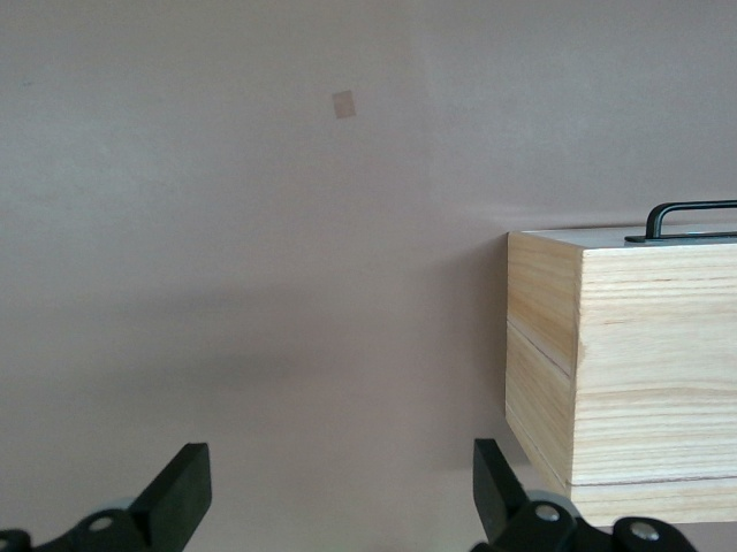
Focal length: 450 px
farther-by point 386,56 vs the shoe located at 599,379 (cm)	Not in this picture.
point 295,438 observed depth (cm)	59.3
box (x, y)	644,380
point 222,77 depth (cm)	51.6
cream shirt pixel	Not in this picture.
